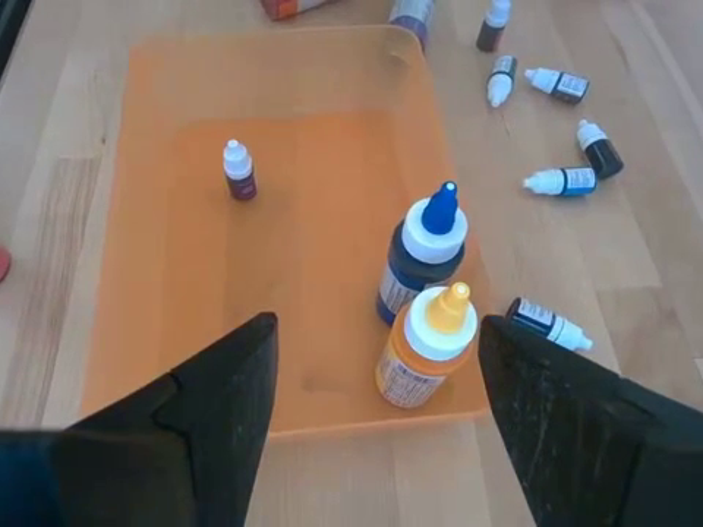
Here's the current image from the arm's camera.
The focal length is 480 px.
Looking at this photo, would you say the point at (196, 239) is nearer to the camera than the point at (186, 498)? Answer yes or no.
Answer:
no
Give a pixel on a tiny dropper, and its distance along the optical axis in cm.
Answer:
(236, 167), 29.3 centimetres
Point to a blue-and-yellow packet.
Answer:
not found
